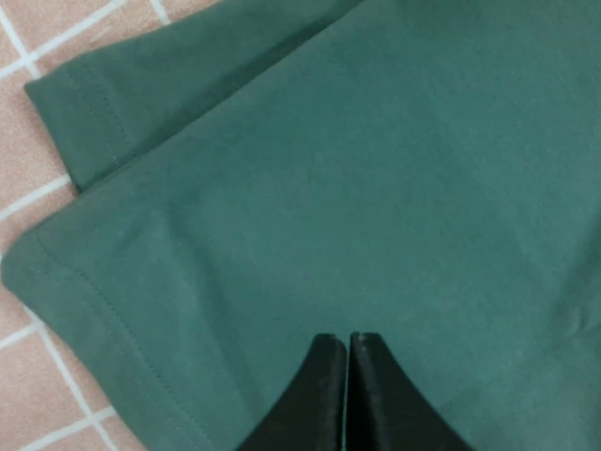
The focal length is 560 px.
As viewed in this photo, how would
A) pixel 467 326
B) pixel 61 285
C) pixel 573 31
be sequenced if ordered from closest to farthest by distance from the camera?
1. pixel 573 31
2. pixel 467 326
3. pixel 61 285

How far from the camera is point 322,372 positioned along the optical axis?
9.5 centimetres

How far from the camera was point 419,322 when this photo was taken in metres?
0.186

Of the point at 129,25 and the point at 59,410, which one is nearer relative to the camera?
the point at 129,25

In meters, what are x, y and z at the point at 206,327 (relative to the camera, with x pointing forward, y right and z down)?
(0.198, -0.033, 0.036)

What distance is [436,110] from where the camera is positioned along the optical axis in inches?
6.71

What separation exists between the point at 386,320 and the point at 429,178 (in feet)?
0.163

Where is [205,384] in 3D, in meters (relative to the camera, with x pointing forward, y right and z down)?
(0.203, -0.034, 0.057)

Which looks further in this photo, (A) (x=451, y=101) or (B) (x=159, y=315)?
(B) (x=159, y=315)

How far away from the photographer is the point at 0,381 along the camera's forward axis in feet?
0.704

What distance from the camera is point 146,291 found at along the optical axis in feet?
0.659

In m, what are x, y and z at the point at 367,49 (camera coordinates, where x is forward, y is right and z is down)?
(0.172, 0.020, -0.054)

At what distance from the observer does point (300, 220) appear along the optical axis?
0.612ft

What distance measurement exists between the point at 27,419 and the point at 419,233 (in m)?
0.159

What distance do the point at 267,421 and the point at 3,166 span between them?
0.161 metres

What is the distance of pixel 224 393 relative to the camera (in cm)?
20.2

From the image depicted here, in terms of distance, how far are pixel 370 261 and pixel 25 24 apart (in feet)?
0.450

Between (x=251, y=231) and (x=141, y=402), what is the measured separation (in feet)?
0.249

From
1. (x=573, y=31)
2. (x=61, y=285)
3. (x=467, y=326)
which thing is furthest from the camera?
(x=61, y=285)

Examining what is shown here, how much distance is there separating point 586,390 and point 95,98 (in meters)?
0.188

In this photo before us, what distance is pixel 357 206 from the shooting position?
0.182 m

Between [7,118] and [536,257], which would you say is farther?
[7,118]

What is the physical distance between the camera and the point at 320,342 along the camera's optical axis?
0.109m
